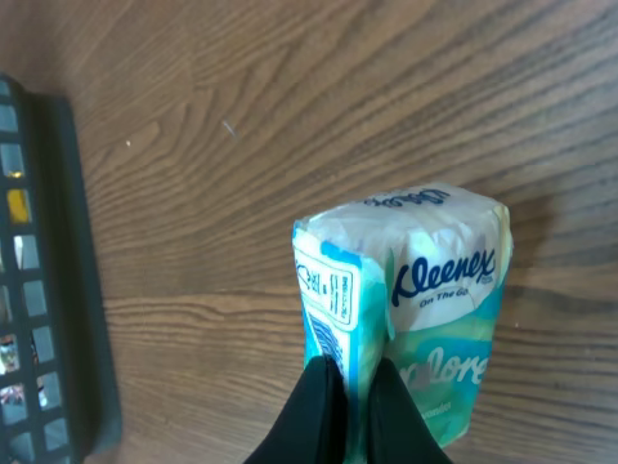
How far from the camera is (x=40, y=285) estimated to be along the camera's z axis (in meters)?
0.35

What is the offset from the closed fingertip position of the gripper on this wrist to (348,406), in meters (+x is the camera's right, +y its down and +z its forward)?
(0.000, 0.000, -0.014)

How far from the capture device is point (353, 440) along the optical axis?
0.267 ft

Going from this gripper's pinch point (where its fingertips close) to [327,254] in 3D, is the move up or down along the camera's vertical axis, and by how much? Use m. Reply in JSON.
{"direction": "up", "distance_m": 0.030}

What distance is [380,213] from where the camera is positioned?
3.63 inches

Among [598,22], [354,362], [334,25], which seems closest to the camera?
[354,362]

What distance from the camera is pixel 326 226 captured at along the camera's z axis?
88mm

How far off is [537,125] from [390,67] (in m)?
0.07

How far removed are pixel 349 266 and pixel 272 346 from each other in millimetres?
175

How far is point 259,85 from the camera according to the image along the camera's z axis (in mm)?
227

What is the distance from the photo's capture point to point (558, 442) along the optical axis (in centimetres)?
14.0

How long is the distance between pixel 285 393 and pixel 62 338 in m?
0.22

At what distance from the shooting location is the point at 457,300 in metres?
0.09

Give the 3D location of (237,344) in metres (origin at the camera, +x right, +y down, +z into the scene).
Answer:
(-0.043, 0.069, 0.261)

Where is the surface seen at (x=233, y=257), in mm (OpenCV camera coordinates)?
(-44, 15, 256)

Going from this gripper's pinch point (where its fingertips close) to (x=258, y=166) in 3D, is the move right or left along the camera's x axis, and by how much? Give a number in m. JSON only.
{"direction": "left", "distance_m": 0.035}

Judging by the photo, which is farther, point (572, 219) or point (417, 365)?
point (572, 219)

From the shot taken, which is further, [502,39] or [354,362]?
[502,39]

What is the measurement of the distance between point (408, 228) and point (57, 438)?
0.37 m

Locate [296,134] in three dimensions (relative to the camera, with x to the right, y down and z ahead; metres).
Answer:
(-0.006, -0.049, 0.212)

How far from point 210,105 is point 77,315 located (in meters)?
0.23

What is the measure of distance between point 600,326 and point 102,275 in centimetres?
37.9

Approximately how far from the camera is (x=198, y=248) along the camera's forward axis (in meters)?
0.28

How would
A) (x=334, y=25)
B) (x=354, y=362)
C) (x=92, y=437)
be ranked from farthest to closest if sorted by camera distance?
(x=92, y=437) → (x=334, y=25) → (x=354, y=362)

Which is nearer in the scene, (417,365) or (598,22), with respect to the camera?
(417,365)

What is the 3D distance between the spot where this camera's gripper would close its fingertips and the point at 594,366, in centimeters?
9.4

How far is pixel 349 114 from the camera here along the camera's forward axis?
188 millimetres
